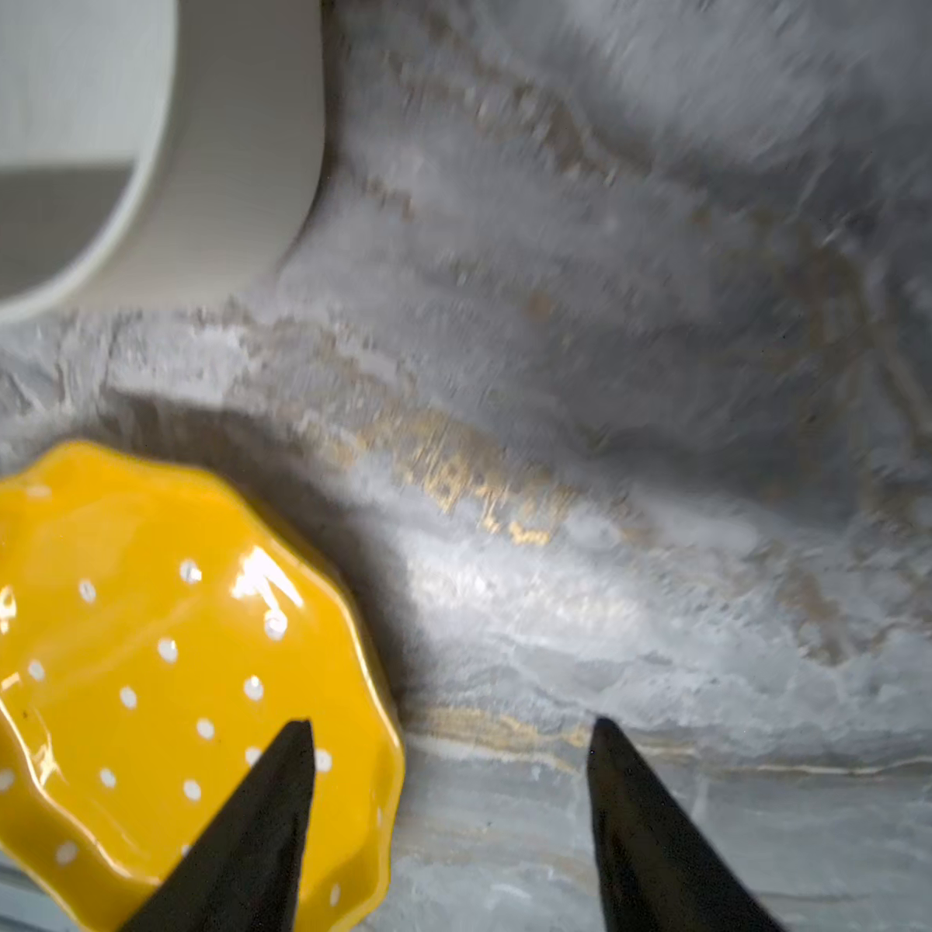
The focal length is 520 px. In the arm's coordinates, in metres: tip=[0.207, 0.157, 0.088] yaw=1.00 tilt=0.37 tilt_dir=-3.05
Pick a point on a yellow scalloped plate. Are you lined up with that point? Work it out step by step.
Yellow scalloped plate: at (135, 629)
Spot straight below the gripper: (499, 571)
Gap right in the image ~ -0.136 m
Gap up in the image ~ -0.030 m
Image right, in the arm's axes = (cos(yaw), sin(yaw)) = (cos(1.00), sin(1.00)) = (0.540, 0.841)
Image up, in the arm's axes = (-sin(yaw), cos(yaw)) = (-0.841, 0.540)
Move = gap right * image right + gap up * image up = -0.136 * (0.540, 0.841) + (-0.030) * (-0.841, 0.540) = (-0.048, -0.131) m
New position = tip + move = (0.207, 0.157) + (-0.048, -0.131) = (0.159, 0.026) m
Length of the move = sqrt((-0.048)**2 + (-0.131)**2) = 0.140 m
Lined up (within 0.02 m)? 0.140 >= 0.02, so no
